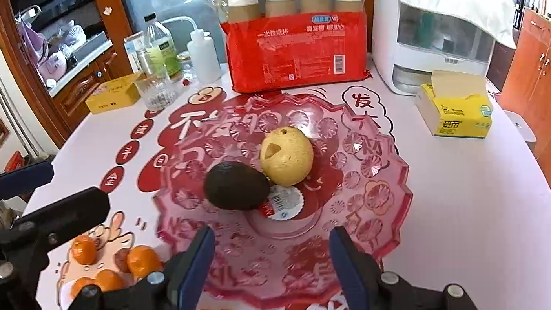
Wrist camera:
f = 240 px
> how long is the dark avocado @ [232, 185] actually, not in the image
I need it in mm. Digits only.
77
> How wide is the dark avocado @ [232, 185], for grasping purposes? I need it in mm. Digits only.
55
> How far is the dark avocado @ [232, 185] located from the white appliance @ [413, 19]? I need it in mm. Digits only.
397
> Can you tell how far the red cup package @ [287, 36] is from the camera? I need it in mm. Digits only.
388
> farther from camera: the dark avocado @ [232, 185] or the white appliance @ [413, 19]?
white appliance
